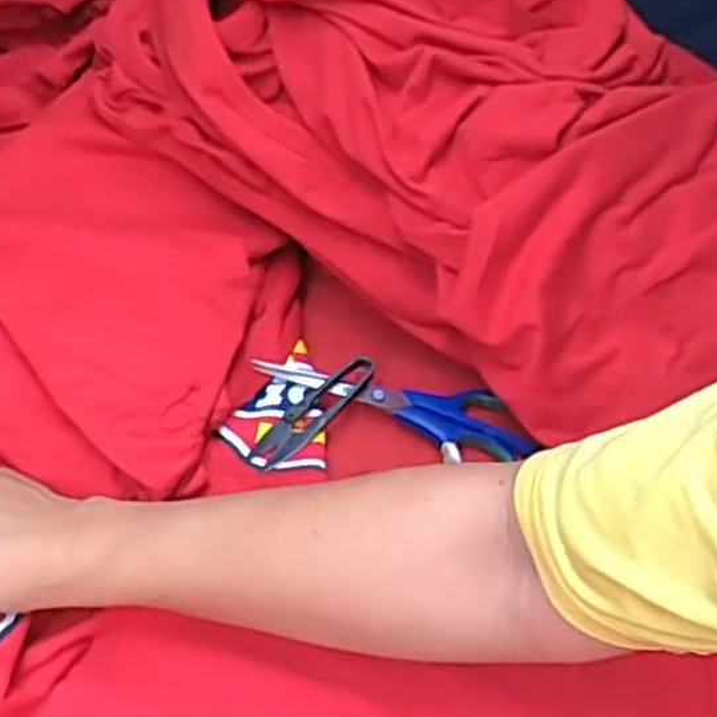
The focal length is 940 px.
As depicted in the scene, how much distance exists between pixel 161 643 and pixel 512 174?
31.7cm

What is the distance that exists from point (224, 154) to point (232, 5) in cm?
9.4

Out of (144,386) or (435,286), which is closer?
(144,386)

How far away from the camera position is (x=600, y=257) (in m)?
0.543

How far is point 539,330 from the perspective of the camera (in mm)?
524

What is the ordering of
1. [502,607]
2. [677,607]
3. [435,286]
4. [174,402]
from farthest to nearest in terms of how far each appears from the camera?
[435,286] > [174,402] > [502,607] > [677,607]

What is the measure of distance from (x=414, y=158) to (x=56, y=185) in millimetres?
223

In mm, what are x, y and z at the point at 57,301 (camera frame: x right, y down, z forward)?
(-168, -32, 516)

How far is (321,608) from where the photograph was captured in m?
0.400

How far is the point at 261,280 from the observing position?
59.5 centimetres

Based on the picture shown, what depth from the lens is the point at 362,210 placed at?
56.8cm

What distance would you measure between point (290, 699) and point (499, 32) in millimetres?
392

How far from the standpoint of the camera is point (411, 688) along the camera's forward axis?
45.1cm

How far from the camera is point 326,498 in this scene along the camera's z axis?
0.414 m

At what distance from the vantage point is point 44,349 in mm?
502

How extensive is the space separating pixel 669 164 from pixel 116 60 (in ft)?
1.159

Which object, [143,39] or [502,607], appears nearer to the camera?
[502,607]

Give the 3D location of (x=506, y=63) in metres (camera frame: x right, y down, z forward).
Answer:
(0.087, -0.174, 0.555)

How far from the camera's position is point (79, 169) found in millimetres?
584

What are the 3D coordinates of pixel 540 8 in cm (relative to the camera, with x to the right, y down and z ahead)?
(11.4, -22.0, 59.1)

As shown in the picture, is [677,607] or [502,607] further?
[502,607]

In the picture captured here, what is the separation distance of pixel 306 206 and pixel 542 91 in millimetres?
156

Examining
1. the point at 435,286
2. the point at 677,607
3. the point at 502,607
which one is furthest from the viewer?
the point at 435,286
